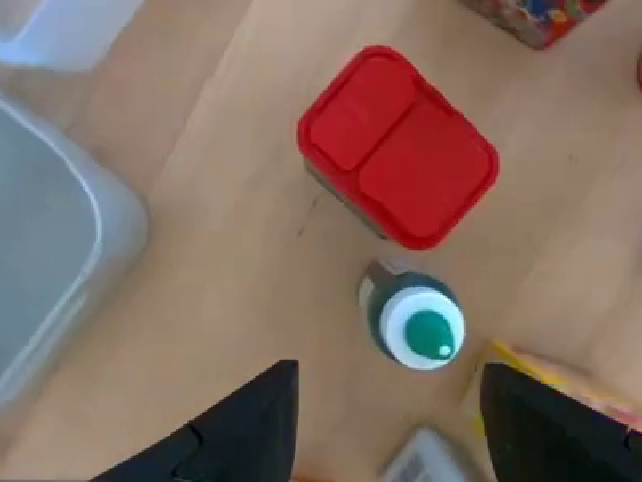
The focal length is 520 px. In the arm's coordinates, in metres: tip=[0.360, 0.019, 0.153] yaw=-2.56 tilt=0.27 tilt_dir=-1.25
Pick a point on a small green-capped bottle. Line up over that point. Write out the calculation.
Small green-capped bottle: at (420, 325)
Going straight down, the gripper lands at: (340, 302)
Gap right in the picture ≈ 0.020 m
Gap up in the picture ≈ 0.003 m
Picture right, in the arm's axes = (cos(yaw), sin(yaw)) = (cos(-2.56), sin(-2.56)) = (-0.836, -0.549)
Picture up, in the arm's axes = (-sin(yaw), cos(yaw)) = (0.549, -0.836)
Move = gap right × picture right + gap up × picture up = 0.020 × (-0.836, -0.549) + 0.003 × (0.549, -0.836) = (-0.015, -0.013) m
Target = tip + move = (0.360, 0.019) + (-0.015, -0.013) = (0.345, 0.006) m
Distance to move = √((-0.015)² + (-0.013)²) = 0.01985 m
Lined up before moving (within 0.02 m)? 0.01985 < 0.02, so yes
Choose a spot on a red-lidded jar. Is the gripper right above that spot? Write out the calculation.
Red-lidded jar: at (396, 144)
Going straight down, the gripper lands at: (340, 302)
Gap right in the picture ≈ 0.014 m
Gap up in the picture ≈ 0.064 m
Picture right, in the arm's axes = (cos(yaw), sin(yaw)) = (cos(-2.56), sin(-2.56)) = (-0.836, -0.549)
Picture up, in the arm's axes = (-sin(yaw), cos(yaw)) = (0.549, -0.836)
Move = gap right × picture right + gap up × picture up = 0.014 × (-0.836, -0.549) + 0.064 × (0.549, -0.836) = (0.023, -0.061) m
Target = tip + move = (0.360, 0.019) + (0.023, -0.061) = (0.383, -0.042) m
Distance to move = √(0.023² + (-0.061)²) = 0.065 m
Lined up (within 0.02 m)? 0.065 ≥ 0.02, so no
